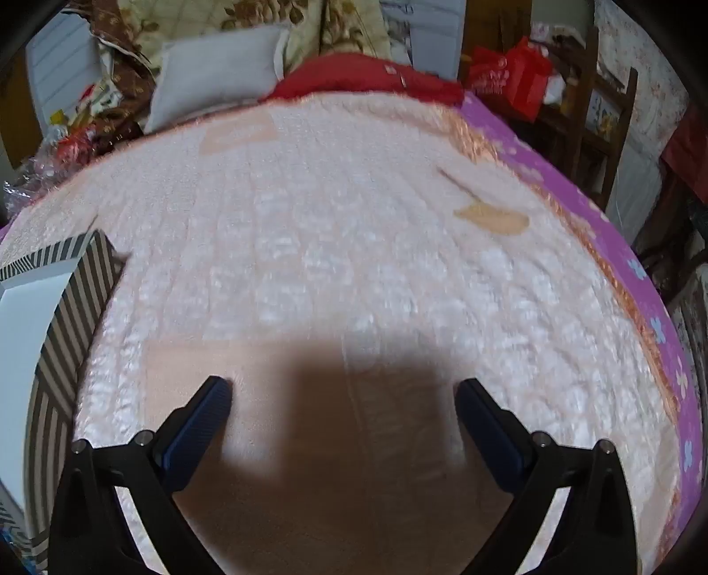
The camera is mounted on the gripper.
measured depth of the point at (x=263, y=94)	518 millimeters
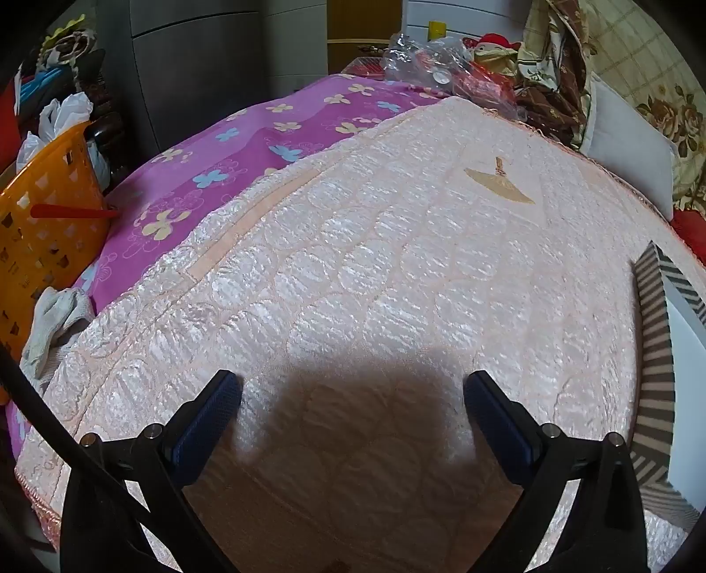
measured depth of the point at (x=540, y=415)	99 millimeters
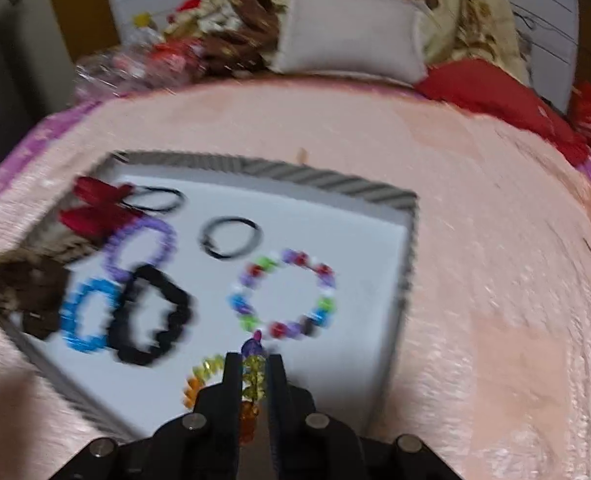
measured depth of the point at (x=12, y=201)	335 millimeters
